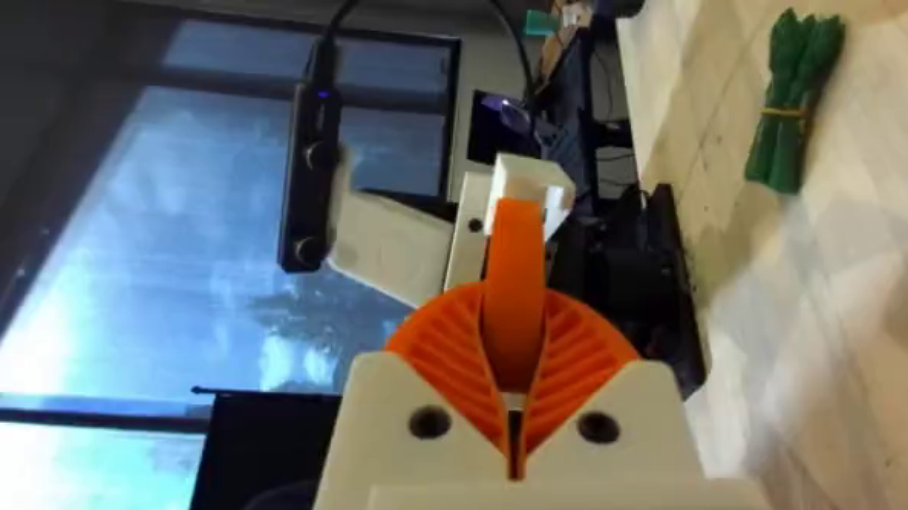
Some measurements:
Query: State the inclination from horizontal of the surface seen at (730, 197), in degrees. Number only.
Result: 0
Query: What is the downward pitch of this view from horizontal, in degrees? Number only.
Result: 1
